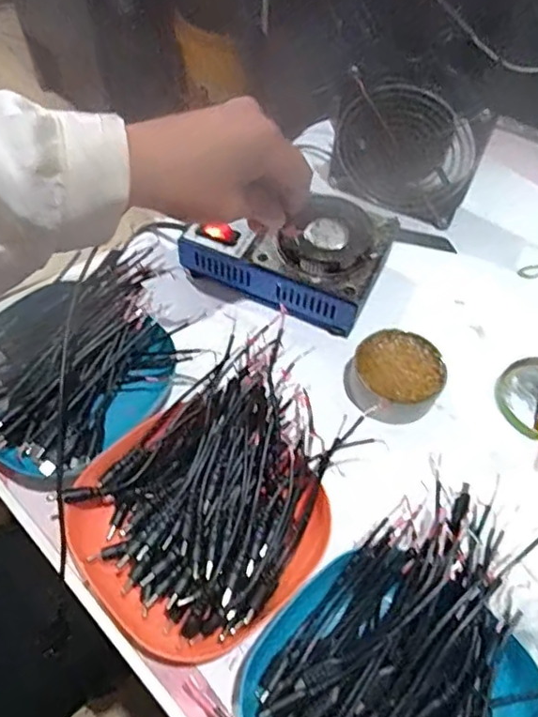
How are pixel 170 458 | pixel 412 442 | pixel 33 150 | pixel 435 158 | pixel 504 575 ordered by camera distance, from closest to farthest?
pixel 33 150
pixel 504 575
pixel 170 458
pixel 412 442
pixel 435 158

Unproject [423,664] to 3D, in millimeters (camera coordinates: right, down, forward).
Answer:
(79, 157, 307)

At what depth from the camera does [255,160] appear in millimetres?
349

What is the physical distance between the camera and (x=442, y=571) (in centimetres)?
32.3

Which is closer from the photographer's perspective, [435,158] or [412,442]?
[412,442]

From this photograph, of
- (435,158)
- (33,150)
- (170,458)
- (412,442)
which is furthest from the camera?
(435,158)

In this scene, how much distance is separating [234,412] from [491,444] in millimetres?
182

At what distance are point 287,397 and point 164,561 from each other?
0.404 ft

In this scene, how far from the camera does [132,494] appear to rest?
36.2 cm

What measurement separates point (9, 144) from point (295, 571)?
27.8 cm

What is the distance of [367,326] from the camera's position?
0.466m

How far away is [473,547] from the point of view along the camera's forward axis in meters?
0.330

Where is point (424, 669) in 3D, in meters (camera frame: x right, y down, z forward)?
(0.079, 0.159, 0.306)

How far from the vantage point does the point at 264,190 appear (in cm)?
36.5

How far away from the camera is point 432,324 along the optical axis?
47.7 centimetres

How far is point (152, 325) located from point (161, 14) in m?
0.765

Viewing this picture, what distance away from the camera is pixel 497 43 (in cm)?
58.5

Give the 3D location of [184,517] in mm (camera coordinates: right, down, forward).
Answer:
(-49, 92, 341)

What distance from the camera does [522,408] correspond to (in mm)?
433

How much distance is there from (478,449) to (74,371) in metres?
0.281

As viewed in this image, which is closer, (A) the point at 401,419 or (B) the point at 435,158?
(A) the point at 401,419

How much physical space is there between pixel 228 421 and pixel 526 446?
0.207 meters
